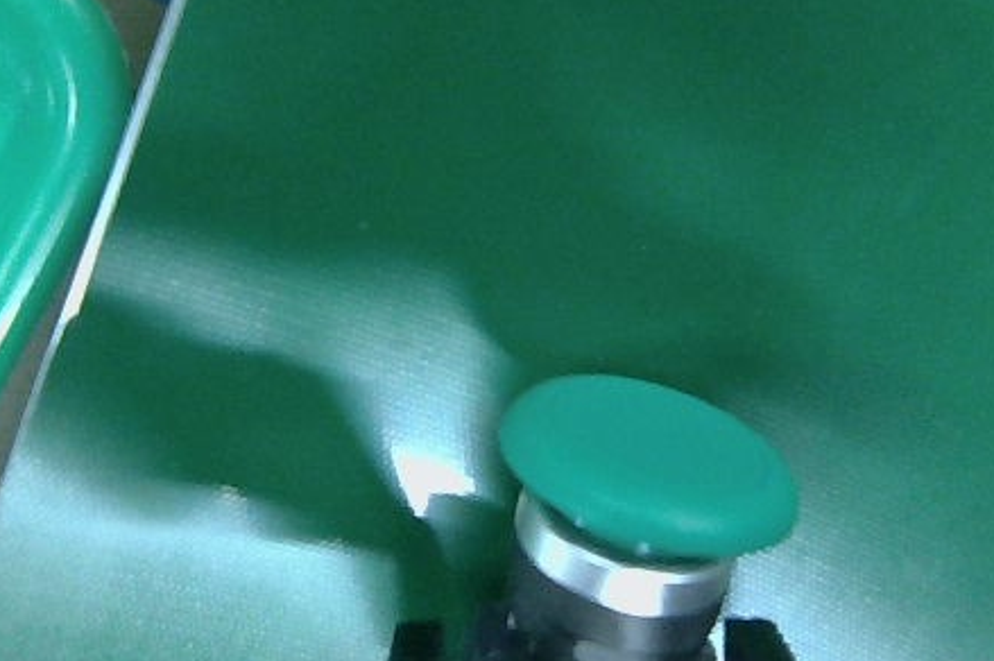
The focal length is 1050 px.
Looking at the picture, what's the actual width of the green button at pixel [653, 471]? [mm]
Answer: Around 37 millimeters across.
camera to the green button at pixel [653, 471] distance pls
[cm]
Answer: Its depth is about 13 centimeters.
